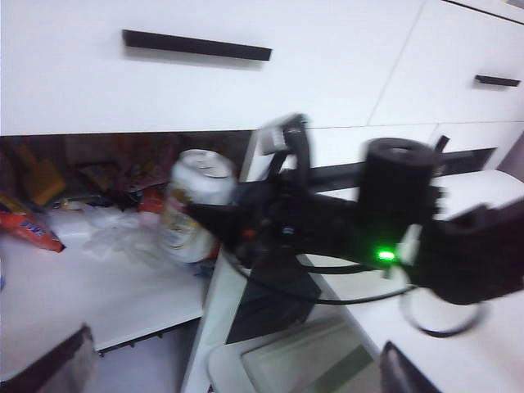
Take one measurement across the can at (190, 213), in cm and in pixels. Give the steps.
True size ≈ 13.2 cm
Edges: (175, 261), (212, 152)
Apparent size = √((212 − 175)² + (261 − 152)²) = 115 px
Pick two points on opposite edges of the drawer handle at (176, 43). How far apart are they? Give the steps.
True size ≈ 15.1 cm
Edges: (123, 37), (269, 55)
Apparent size = √((269 − 123)² + (55 − 37)²) = 147 px
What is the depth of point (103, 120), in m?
0.378
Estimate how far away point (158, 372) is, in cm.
103.9
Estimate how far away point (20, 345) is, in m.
0.589
